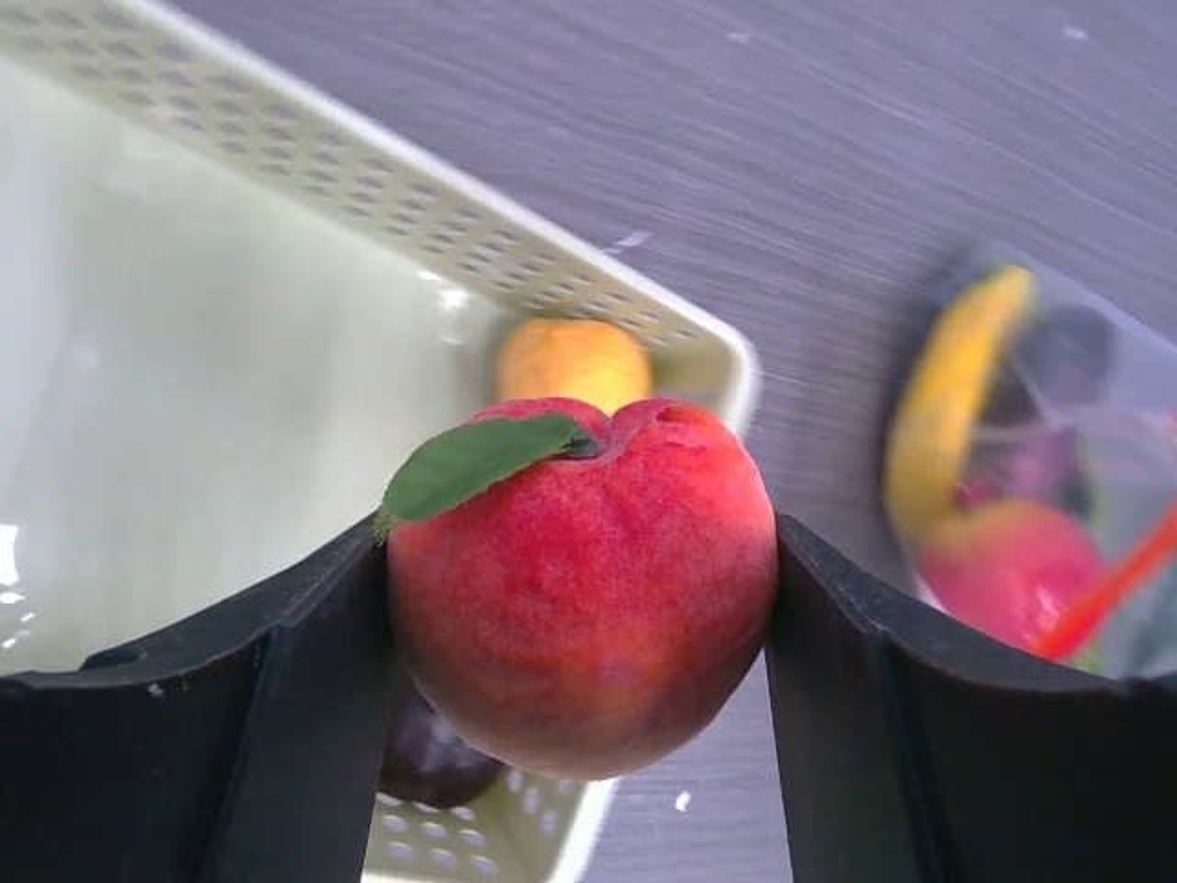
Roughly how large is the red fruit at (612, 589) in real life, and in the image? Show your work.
Real size: about 6.2 cm
Endpoints: (394, 589), (775, 589)
Apparent size = 775 - 394 = 381 px
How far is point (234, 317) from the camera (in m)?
0.266
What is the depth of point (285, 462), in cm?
27.5
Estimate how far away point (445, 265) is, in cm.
28.5
